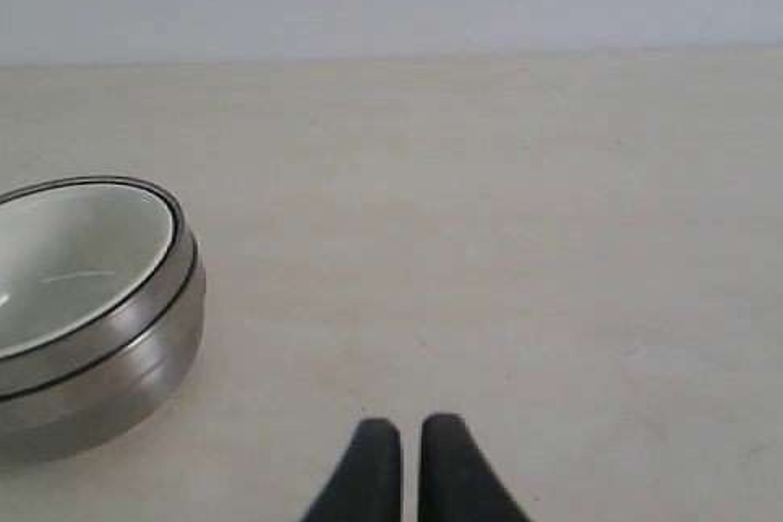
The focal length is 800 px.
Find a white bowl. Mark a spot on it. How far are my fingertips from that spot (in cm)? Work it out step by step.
Where the fingertips would meet: at (407, 473), depth: about 12.0 cm
White bowl: at (34, 271), depth: about 39.9 cm
Ahead = object depth - fingertip depth = 39.9 - 12.0 = 27.9 cm
Right of the fingertips: about -18.6 cm
Down from the fingertips: about -2.7 cm
Distance = sqrt(ahead^2 + right^2 + down^2) = sqrt(27.9^2 + (-18.6)^2 + (-2.7)^2) = 33.6 cm
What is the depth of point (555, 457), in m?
0.332
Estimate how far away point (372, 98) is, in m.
0.656
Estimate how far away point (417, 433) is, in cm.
10.7
